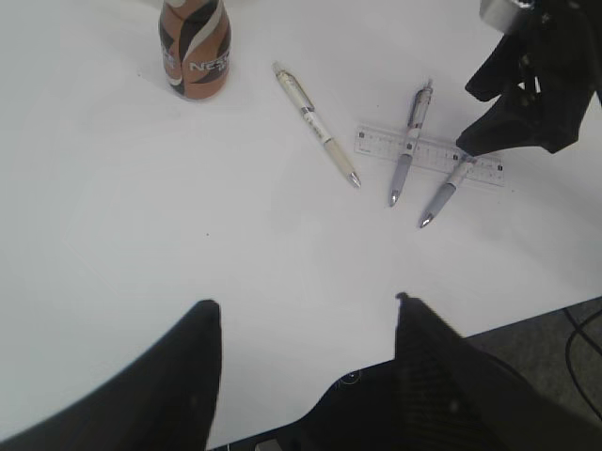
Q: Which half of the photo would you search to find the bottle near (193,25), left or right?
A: left
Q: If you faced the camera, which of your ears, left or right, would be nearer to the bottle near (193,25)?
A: right
